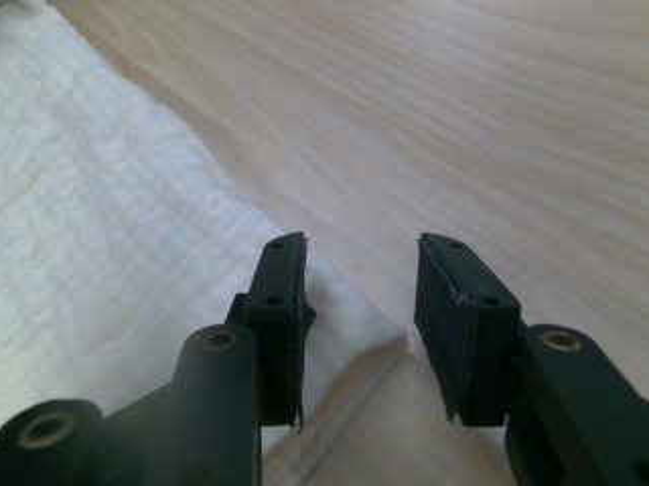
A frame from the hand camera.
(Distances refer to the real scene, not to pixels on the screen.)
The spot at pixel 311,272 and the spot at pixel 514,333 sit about 4.9cm from each other.
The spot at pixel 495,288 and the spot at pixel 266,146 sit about 11.2cm from each other.
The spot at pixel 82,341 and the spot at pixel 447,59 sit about 15.7cm from each other.
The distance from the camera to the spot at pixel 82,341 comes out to 13.1cm.
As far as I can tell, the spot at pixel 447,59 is 16.4cm from the camera.
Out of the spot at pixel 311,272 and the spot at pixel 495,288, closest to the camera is the spot at pixel 495,288.
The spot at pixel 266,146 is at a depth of 16.5cm.
